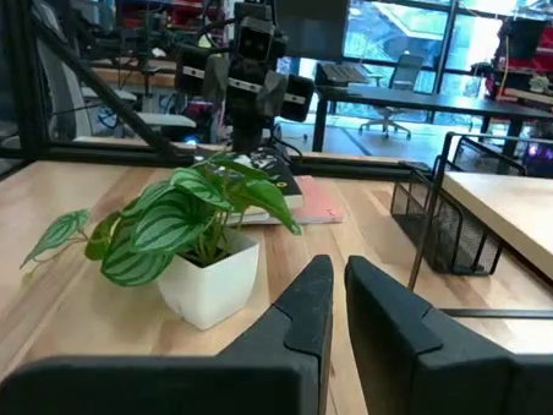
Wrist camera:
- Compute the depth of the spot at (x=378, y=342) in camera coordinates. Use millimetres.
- 73 millimetres
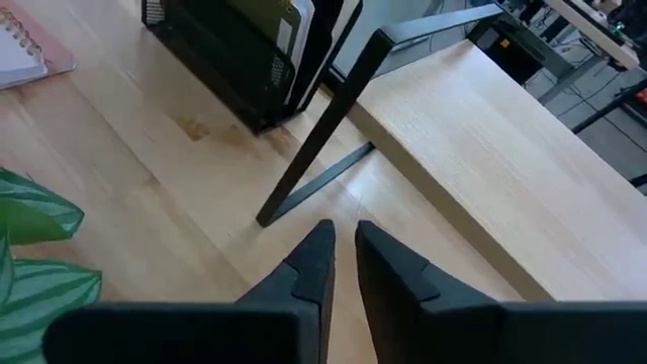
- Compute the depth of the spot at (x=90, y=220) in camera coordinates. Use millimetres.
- 217 millimetres
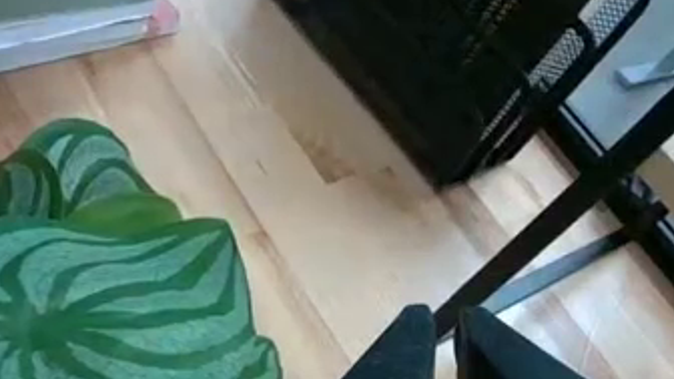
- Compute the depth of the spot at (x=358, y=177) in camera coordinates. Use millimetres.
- 354 millimetres
